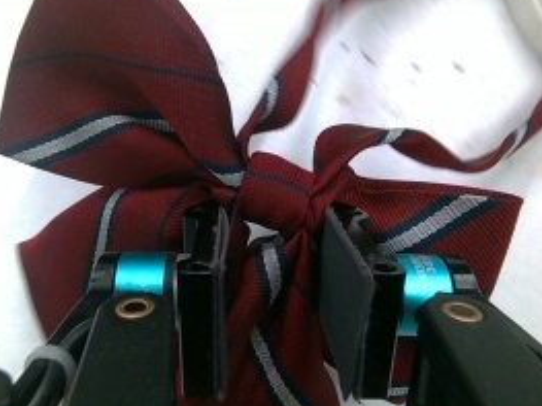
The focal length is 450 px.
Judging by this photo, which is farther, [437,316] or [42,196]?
[42,196]

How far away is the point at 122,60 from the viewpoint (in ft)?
0.27

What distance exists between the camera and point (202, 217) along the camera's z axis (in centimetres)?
8.4

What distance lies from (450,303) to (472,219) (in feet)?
0.09

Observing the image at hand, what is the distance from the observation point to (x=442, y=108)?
0.16 meters

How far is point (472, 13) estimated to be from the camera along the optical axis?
0.16 meters

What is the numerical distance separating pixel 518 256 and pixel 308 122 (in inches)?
3.06

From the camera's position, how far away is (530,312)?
0.14m

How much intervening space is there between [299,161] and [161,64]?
74 millimetres

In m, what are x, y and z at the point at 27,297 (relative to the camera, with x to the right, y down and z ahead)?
(-0.078, 0.031, 0.136)

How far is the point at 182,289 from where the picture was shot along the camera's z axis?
0.07 m

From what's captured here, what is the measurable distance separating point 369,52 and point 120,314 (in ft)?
0.43

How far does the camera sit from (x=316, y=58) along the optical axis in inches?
6.25

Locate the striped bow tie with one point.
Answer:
[246, 194]

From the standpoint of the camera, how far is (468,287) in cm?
7.4

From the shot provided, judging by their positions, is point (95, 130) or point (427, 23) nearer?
point (95, 130)

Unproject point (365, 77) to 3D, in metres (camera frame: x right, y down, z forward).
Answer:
(0.032, -0.043, 0.158)

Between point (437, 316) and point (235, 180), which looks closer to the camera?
point (437, 316)
